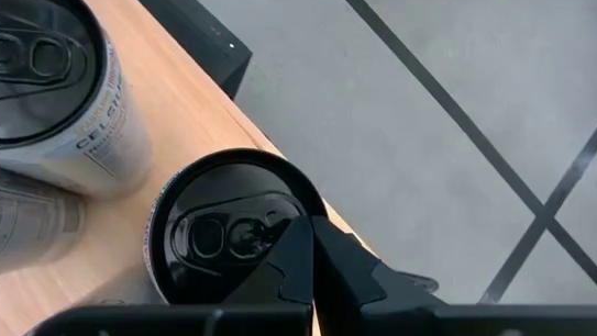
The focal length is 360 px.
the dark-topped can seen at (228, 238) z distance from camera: 10.9 cm
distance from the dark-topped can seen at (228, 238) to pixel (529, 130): 194.7 cm
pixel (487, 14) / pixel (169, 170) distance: 195.7 cm
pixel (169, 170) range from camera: 25.1 cm
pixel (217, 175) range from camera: 11.3 cm
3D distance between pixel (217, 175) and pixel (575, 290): 202.1 cm
